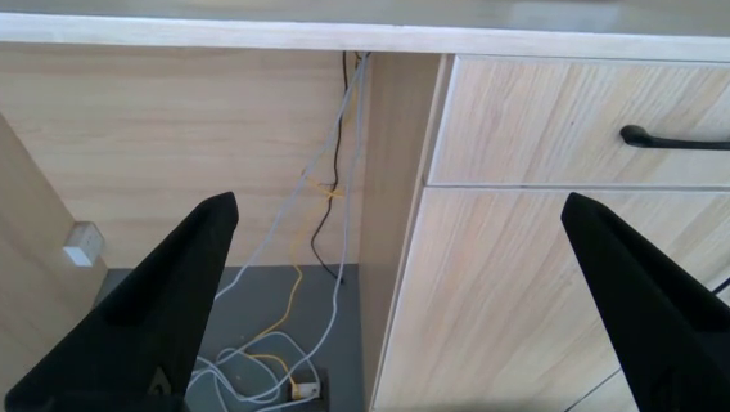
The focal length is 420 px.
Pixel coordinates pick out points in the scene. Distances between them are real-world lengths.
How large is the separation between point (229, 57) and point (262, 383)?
84.6 centimetres

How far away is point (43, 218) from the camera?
3.572ft

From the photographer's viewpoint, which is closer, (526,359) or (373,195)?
(526,359)

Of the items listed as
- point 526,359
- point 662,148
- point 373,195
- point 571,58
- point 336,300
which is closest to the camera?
point 571,58

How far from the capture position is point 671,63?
341 millimetres

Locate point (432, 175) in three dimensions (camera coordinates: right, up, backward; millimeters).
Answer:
(69, 29, -432)

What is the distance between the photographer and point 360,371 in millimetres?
1199

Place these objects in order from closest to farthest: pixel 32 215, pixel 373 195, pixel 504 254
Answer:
pixel 504 254 → pixel 373 195 → pixel 32 215

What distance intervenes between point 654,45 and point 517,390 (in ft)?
2.419

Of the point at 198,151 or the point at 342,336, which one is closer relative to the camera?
the point at 198,151

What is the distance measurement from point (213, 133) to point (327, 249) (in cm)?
51.0

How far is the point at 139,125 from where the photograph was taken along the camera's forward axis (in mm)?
1009

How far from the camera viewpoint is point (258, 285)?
1.356 meters

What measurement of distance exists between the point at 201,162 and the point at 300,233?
0.360 m

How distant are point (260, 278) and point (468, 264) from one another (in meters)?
0.972

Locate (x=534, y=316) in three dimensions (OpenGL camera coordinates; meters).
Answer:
(0.257, -0.168, -0.631)

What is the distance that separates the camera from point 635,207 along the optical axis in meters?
0.463

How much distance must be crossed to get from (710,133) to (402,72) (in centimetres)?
31.9

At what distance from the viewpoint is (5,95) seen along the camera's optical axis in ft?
3.097

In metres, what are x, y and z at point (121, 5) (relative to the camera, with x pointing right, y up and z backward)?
(-0.183, 0.150, -0.328)

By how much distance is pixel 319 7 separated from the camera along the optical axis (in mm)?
338

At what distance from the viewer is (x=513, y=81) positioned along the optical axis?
0.355 meters
